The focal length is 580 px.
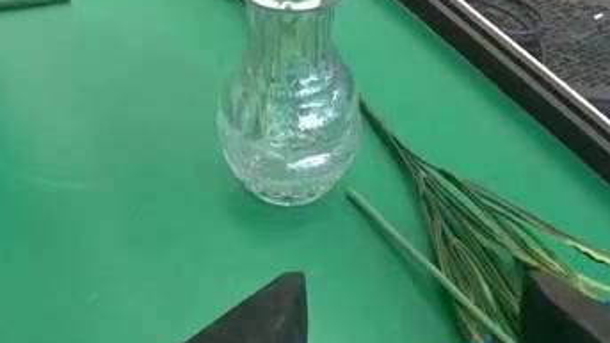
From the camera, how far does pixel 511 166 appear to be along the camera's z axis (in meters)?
0.354

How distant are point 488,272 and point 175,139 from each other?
7.89 inches

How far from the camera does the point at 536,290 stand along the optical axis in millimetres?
96

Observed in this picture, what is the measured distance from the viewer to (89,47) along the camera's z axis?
0.406 metres

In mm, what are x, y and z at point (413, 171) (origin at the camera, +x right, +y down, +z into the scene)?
(66, 0, 341)

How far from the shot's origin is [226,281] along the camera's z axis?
303mm

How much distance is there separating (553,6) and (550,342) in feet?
3.094

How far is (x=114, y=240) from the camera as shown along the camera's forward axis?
0.318 m

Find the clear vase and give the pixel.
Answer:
(290, 91)

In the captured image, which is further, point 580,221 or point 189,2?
point 189,2

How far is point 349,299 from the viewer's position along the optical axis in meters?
0.297

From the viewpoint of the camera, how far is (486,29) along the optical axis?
1.326 feet

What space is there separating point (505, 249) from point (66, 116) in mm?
273

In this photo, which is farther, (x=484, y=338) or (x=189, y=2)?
(x=189, y=2)

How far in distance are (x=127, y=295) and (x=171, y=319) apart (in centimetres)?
2.7

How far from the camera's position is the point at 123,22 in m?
0.422

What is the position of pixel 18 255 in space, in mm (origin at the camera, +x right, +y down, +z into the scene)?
(-147, 44, 311)
